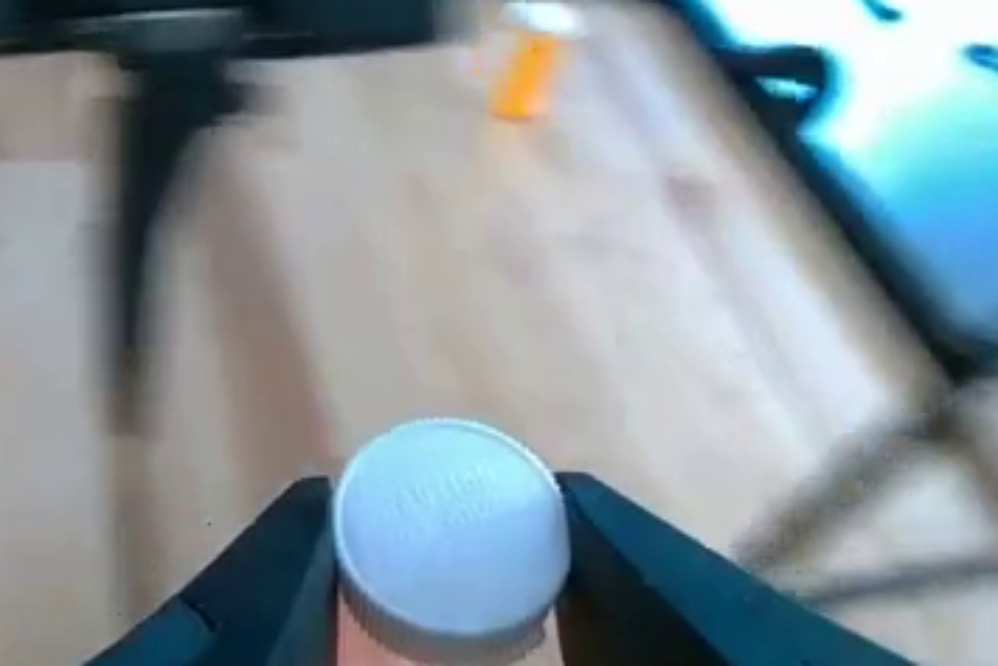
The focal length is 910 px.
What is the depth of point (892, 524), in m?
0.387
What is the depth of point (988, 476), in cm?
22.1
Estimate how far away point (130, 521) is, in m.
0.314
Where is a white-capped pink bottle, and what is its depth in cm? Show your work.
Pixel: (448, 507)
Edges: (344, 605), (549, 605)
Apparent size = 549 - 344 = 205 px
True size ~ 2.0 cm
Depth = focal length * true size / apparent size = 910 * 2.0 / 205 = 8.9 cm
